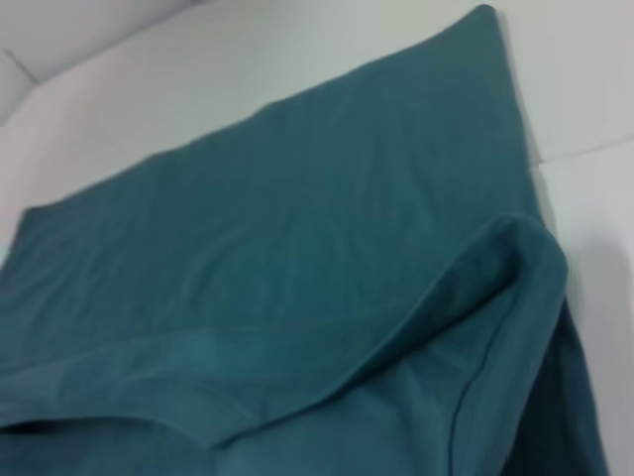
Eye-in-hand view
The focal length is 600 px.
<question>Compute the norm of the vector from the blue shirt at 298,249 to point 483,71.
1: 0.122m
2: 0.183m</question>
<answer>2</answer>
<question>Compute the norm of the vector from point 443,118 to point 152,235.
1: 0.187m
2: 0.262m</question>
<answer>2</answer>
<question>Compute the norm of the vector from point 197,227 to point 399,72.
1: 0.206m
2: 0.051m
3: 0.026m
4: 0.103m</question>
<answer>1</answer>
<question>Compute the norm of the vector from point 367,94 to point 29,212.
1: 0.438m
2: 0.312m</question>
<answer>1</answer>
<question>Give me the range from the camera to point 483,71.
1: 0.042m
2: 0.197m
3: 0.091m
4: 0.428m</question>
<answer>4</answer>
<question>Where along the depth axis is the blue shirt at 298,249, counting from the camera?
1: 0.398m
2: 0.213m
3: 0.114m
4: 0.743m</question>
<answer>1</answer>
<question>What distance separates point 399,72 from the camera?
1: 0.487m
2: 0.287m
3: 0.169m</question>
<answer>1</answer>
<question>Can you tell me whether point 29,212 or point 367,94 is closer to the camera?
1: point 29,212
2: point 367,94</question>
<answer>2</answer>
